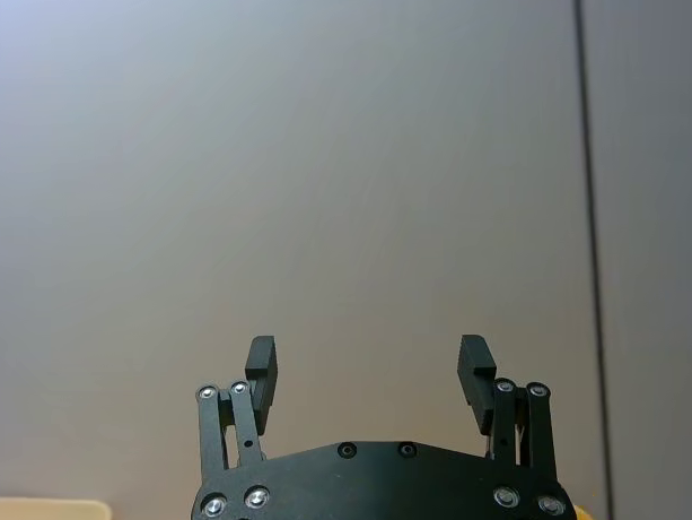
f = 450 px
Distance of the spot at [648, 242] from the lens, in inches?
11.8 in.
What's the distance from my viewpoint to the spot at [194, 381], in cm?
41.7 cm.
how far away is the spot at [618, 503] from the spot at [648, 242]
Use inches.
7.7 in.
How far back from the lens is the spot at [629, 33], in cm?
28.7 cm.
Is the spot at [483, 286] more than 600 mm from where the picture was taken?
No.
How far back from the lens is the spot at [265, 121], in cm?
36.4 cm.
